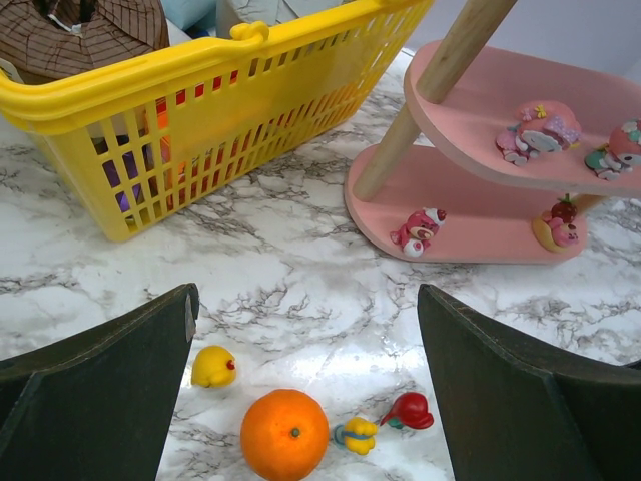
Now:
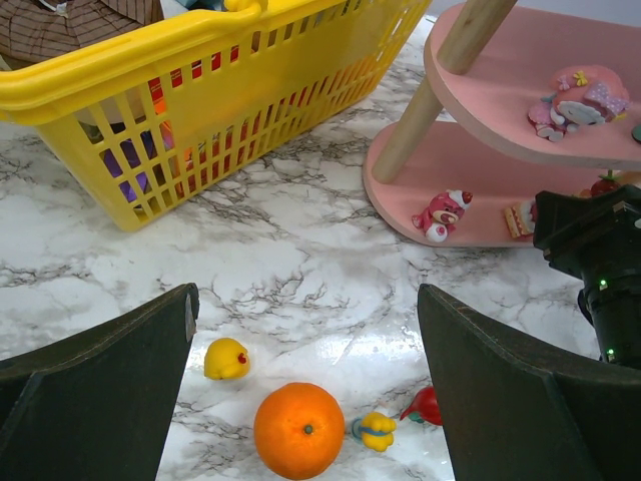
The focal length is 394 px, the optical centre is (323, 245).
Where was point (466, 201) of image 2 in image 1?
[440, 219]
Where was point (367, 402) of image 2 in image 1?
[348, 409]
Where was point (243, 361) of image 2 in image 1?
[232, 367]
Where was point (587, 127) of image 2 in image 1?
[547, 154]
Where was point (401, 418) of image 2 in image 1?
[381, 424]
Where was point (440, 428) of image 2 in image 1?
[418, 433]
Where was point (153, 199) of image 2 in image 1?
[145, 211]
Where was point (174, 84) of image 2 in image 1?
[178, 102]
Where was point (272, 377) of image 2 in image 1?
[257, 385]
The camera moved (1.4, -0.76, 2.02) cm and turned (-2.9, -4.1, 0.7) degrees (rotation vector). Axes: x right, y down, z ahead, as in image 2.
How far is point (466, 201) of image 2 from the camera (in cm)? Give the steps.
Match in image 1: (440, 219)
Lens distortion: small
Corrected for the turn = (440, 219) rotated by (2.9, 4.1, -0.7) degrees = (472, 196)
Shift in x = 472 - 466 = 6 px, too small to triangulate
Depth by eye: about 40.4 cm
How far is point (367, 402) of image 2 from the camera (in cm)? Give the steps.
Match in image 1: (348, 409)
Lens distortion: small
Corrected for the turn = (348, 409) rotated by (2.9, 4.1, -0.7) degrees = (378, 387)
Shift in y = 387 - 402 = -15 px
Pixels from centre = 387 - 245 = 142 px
Depth = (focal length * move down - pixels from centre * move ahead) / shift = (394 * (-0.76) - 142 * 2.02) / (-15) = (-299.44 - 286.84) / (-15) = -586.28 / (-15) = 39.1 cm
